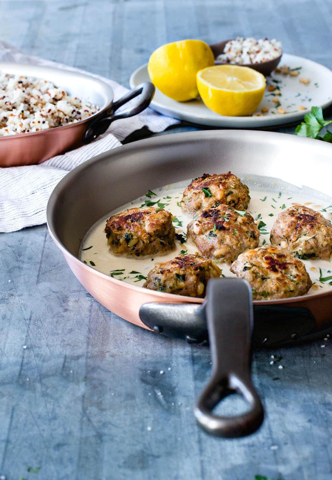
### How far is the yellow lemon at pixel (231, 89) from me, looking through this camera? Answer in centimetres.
Looks like 84.1 cm.

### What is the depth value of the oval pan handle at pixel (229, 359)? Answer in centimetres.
Approximately 47.0 cm.

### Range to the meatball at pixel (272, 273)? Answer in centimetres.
57.3 cm or so.

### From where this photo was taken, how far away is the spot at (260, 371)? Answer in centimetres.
Approximately 55.8 cm.

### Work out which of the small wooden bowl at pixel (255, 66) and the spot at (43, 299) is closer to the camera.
Pretty sure it's the spot at (43, 299).

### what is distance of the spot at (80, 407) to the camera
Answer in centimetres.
About 53.9 cm from the camera.

